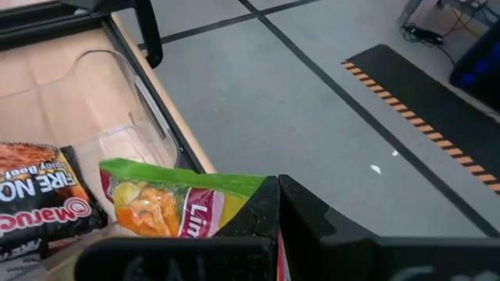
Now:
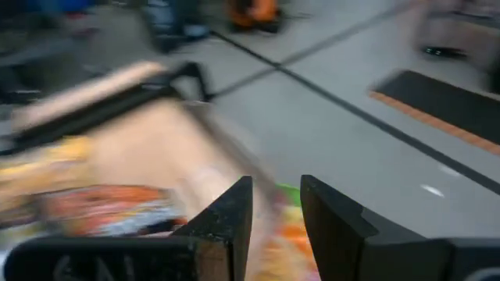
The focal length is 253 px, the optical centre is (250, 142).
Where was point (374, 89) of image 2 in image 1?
[347, 58]
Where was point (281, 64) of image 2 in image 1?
[261, 11]
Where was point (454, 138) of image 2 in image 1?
[406, 122]
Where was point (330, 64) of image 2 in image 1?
[311, 22]
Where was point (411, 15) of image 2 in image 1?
out of view
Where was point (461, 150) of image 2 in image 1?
[409, 134]
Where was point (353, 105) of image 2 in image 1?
[324, 72]
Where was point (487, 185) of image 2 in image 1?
[421, 169]
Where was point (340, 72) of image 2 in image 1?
[319, 34]
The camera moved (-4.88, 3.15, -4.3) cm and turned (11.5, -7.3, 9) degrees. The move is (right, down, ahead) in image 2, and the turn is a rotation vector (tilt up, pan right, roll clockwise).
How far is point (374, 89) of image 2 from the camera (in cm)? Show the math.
In image 1: (347, 58)
Lens distortion: small
With the camera's turn undone = (347, 58) rotated by (-11.5, 7.3, -9) degrees = (369, 92)
Shift in x = 369 - 374 = -5 px, too small to triangulate
Estimated depth ≈ 179.7 cm
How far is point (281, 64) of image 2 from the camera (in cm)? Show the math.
In image 1: (261, 11)
Lens distortion: small
With the camera's turn undone = (261, 11) rotated by (-11.5, 7.3, -9) degrees = (276, 67)
Shift in x = 276 - 281 = -5 px, too small to triangulate
Estimated depth ≈ 218.0 cm
